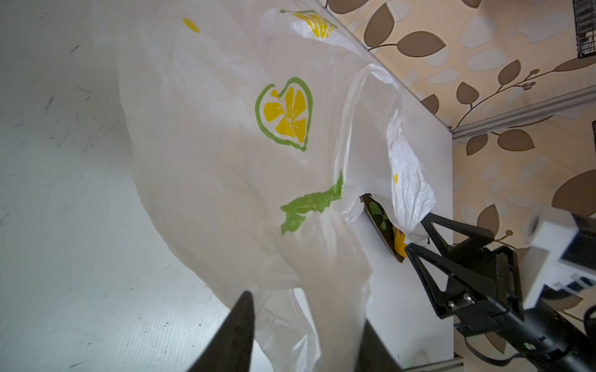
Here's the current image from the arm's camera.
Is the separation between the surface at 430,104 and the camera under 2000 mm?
Yes.
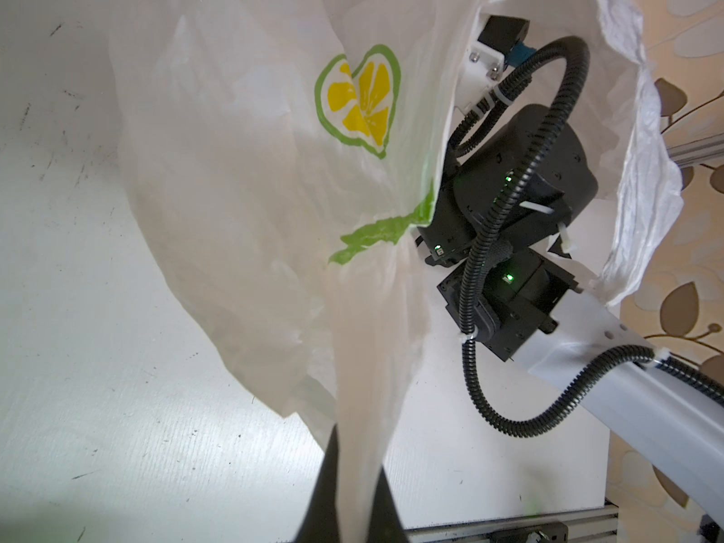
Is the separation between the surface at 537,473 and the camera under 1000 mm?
Yes.
